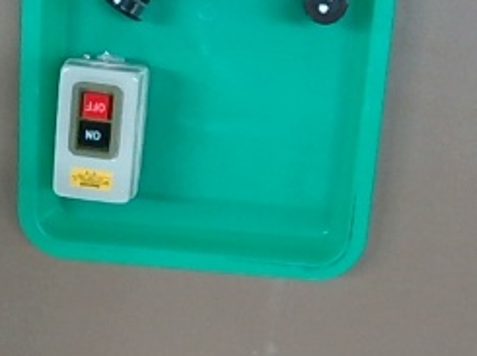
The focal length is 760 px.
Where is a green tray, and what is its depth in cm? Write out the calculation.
Pixel: (43, 35)
Opposite edges: (23, 24), (390, 55)
Size in pixels = sqrt((390 - 23)^2 + (55 - 24)^2) = 368 px
Real size ≈ 26.2 cm
Depth = focal length * real size / size in pixels = 760 * 26.2 / 368 = 54.1 cm
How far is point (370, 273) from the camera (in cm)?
60.1
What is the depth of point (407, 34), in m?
0.559
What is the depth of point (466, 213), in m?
0.587
